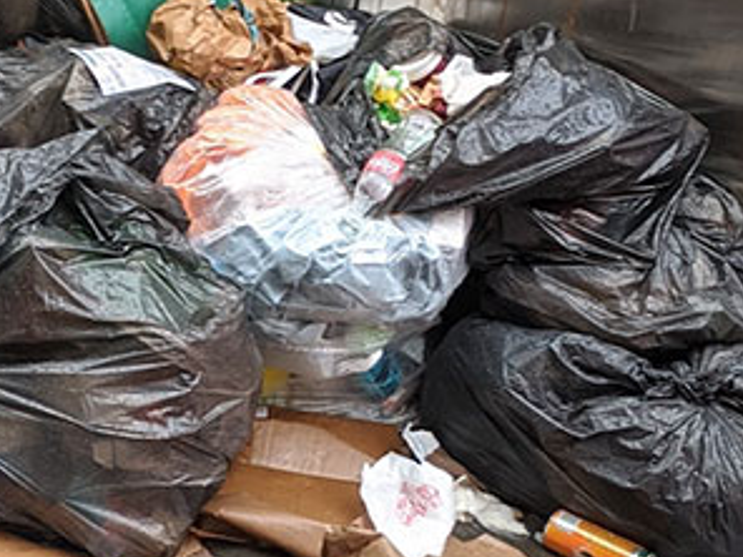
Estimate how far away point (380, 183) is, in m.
3.221
